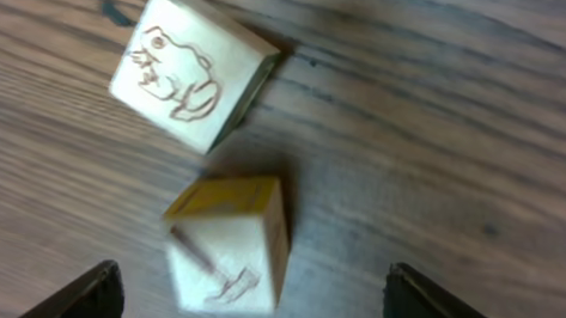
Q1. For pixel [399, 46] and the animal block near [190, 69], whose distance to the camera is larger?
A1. Between pixel [399, 46] and the animal block near [190, 69], the more distant from the lens is pixel [399, 46].

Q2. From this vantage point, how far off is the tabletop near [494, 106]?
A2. The distance from the camera to the tabletop near [494, 106] is 0.112 m.

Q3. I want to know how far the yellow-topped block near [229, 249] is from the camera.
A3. The yellow-topped block near [229, 249] lies at roughly 0.101 m from the camera.

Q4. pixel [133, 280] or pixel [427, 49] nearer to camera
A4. Of pixel [133, 280] and pixel [427, 49], the camera is closer to pixel [427, 49].

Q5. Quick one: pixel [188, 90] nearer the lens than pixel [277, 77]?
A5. yes

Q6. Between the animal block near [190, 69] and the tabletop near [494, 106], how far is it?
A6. The distance from the tabletop near [494, 106] to the animal block near [190, 69] is 0.084 m.

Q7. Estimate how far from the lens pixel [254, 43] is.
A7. The camera sees pixel [254, 43] at a depth of 0.094 m.

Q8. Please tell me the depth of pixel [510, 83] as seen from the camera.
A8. The camera depth at pixel [510, 83] is 0.109 m.

